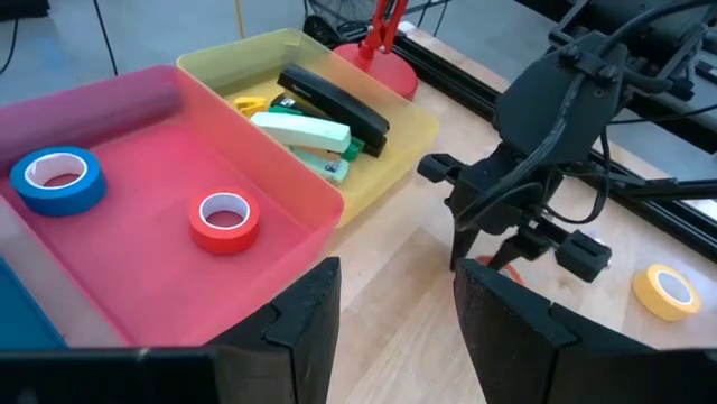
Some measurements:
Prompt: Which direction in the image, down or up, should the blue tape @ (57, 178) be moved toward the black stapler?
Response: up

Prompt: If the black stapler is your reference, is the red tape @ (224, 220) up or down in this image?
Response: down

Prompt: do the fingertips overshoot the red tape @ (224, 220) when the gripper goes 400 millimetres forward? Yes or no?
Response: yes

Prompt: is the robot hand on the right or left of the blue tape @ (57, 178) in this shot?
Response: right

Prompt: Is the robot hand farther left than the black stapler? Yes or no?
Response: no

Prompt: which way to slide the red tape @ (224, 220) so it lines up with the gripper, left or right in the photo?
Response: right

